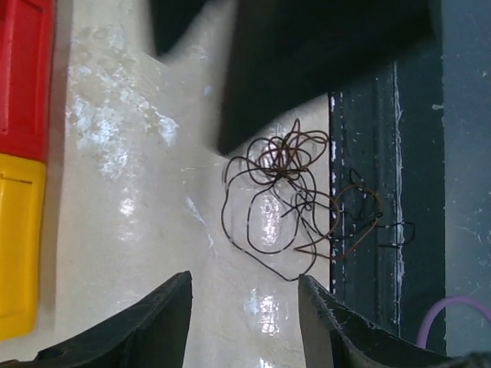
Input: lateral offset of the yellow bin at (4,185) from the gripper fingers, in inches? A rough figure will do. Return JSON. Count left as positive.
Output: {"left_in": 6}
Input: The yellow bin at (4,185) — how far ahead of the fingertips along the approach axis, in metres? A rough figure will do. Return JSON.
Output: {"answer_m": 0.09}
